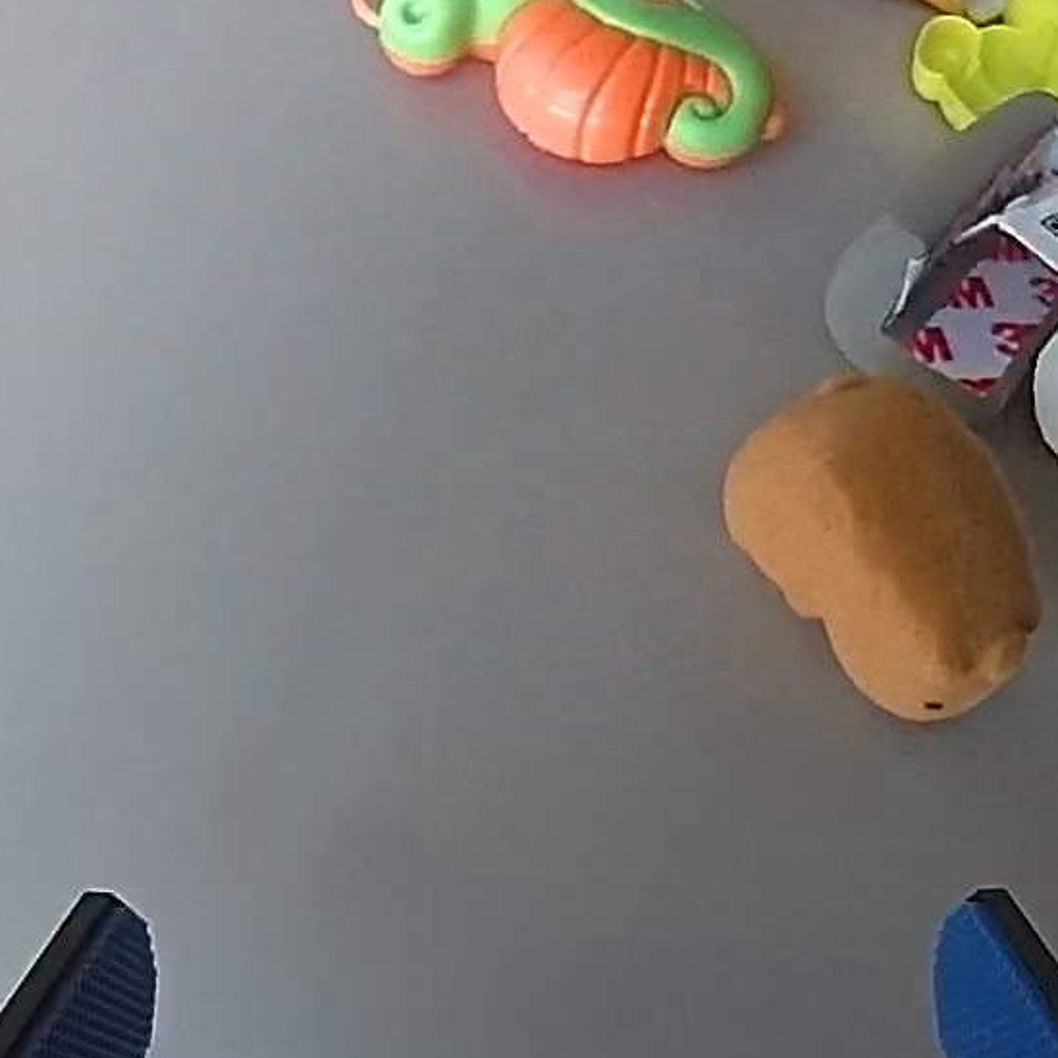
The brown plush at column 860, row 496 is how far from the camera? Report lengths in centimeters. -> 13.9 centimeters.
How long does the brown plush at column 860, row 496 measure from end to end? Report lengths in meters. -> 0.044 meters or so.
